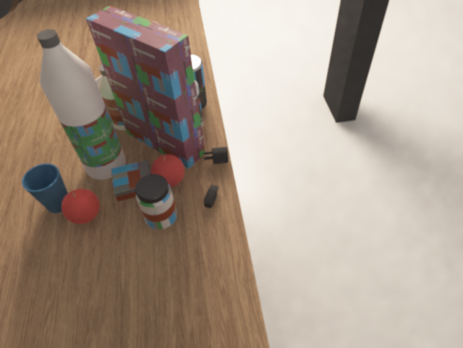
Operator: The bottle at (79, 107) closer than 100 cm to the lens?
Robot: yes
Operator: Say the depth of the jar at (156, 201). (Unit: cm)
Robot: about 65.1 cm
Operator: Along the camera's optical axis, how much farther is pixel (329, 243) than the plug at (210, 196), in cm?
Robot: about 89.8 cm
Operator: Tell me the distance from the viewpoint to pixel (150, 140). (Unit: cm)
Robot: about 83.6 cm
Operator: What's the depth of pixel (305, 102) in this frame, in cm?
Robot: about 222.9 cm
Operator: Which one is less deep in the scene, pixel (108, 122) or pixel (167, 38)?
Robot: pixel (167, 38)
